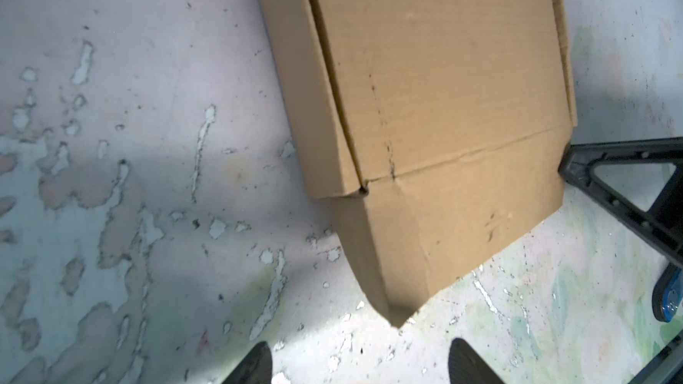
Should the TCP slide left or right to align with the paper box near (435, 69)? right
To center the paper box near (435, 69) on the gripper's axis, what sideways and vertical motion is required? You'd move 3.2 centimetres to the right and 8.5 centimetres up.
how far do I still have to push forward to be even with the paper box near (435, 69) The paper box near (435, 69): 5.4 centimetres.
